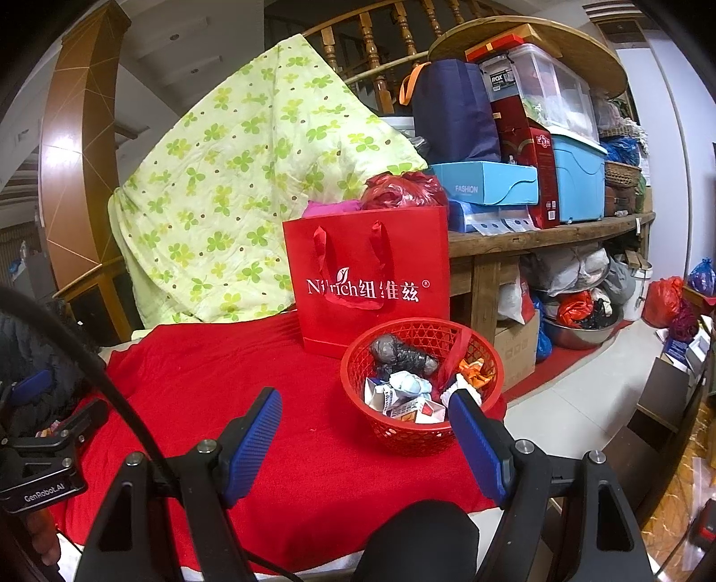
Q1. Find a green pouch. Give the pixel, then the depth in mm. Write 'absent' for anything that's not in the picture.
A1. absent

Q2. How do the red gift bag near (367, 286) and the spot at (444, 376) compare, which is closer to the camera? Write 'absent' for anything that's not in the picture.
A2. It's the spot at (444, 376).

